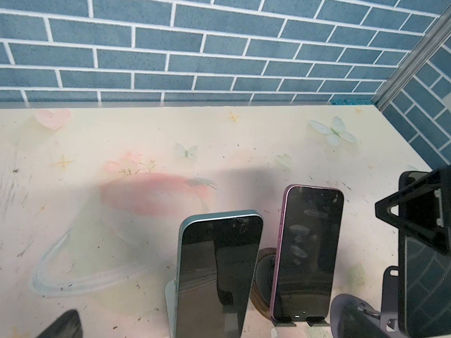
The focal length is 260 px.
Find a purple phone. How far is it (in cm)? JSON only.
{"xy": [311, 204], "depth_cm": 28.4}
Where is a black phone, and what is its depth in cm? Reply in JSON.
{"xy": [219, 238], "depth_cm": 20.5}
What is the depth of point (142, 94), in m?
0.517
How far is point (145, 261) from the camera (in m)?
0.333
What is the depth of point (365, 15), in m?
0.518
